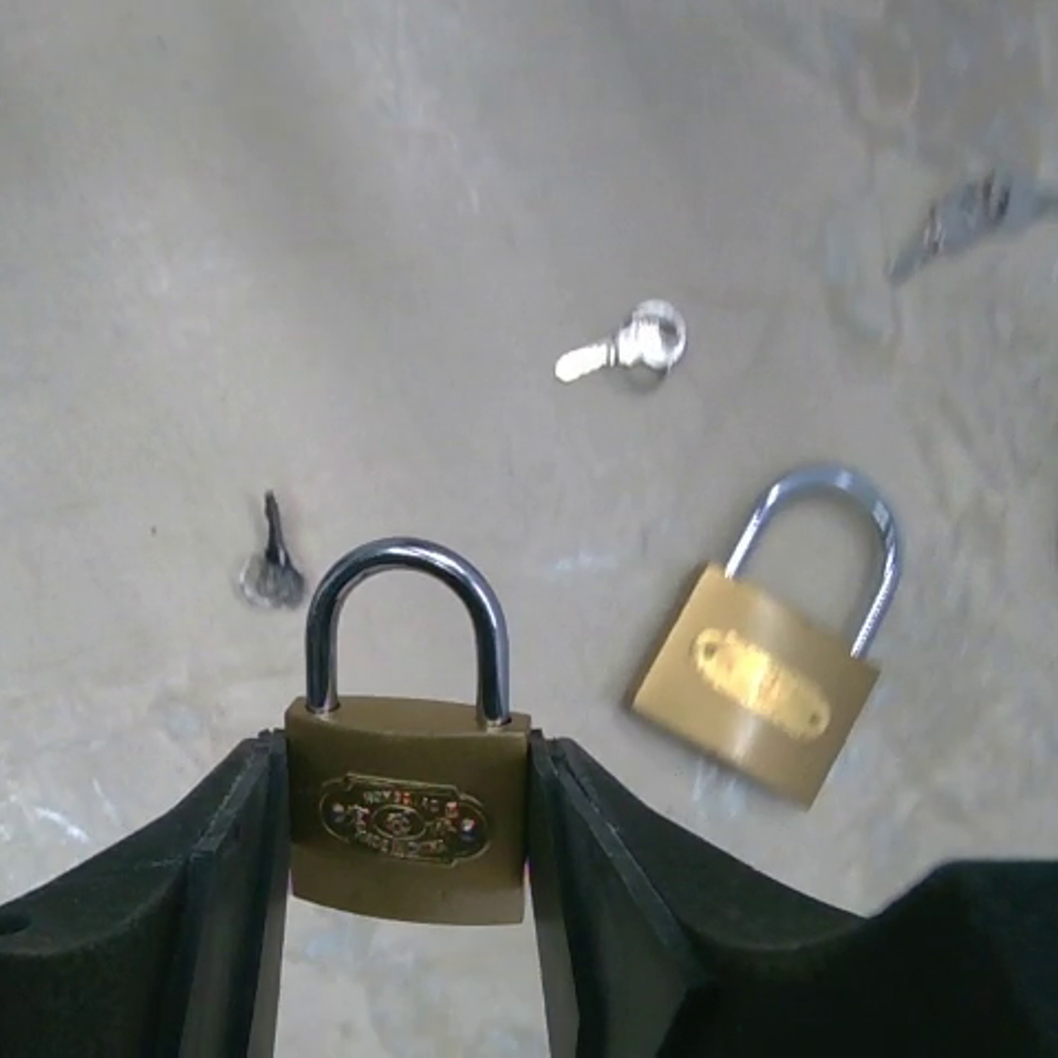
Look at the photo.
Do you know how wide the lock at (406, 765) is? Report lengths in cm. Leave out the unit. Answer: 3.5
Distance from the lock at (406, 765) to the silver key at (646, 342)? Report lengths in cm. Leave out the unit. Answer: 20.5
Who's closer to the camera, the silver key at (646, 342) or the lock at (406, 765)? Answer: lock
Figure out the length of the lock at (406, 765). Report lengths in cm. Leave out the unit. Answer: 5.7
